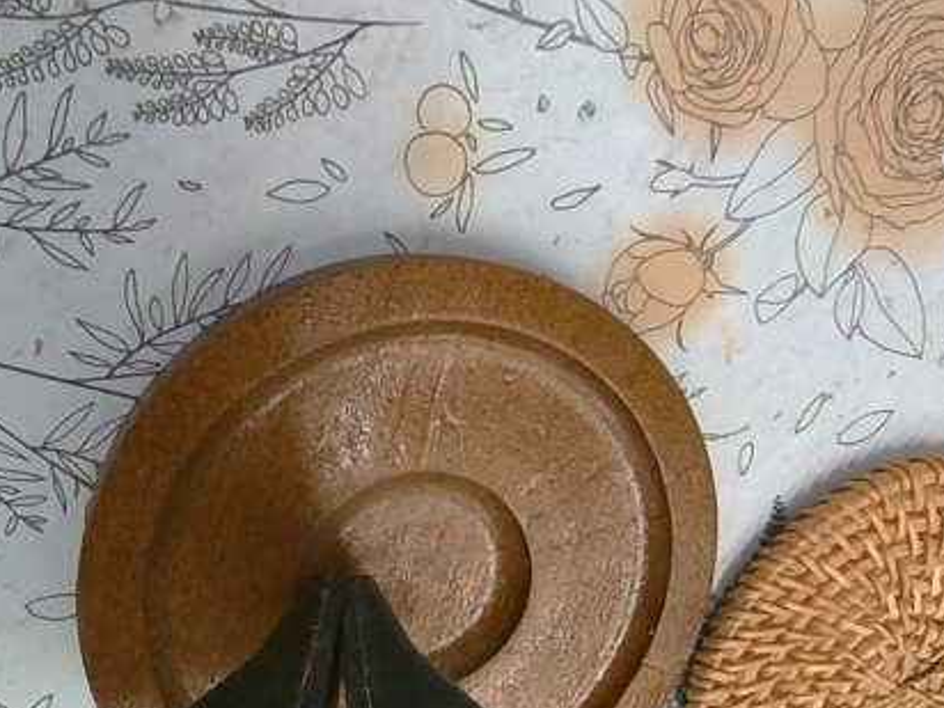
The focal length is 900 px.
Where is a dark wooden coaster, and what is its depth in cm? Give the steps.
Location: (438, 425)
Endpoints: (98, 499), (714, 505)
Size in pixels = √((714 − 98)² + (505 − 499)²) = 616 px
True size ≈ 10.4 cm
Depth = focal length × true size / size in pixels = 900 × 10.4 / 616 = 15.2 cm
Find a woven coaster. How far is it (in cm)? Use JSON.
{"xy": [908, 624], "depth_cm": 18.0}
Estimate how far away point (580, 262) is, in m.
0.147
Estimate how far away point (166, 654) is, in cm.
14.1
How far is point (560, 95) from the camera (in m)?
0.139
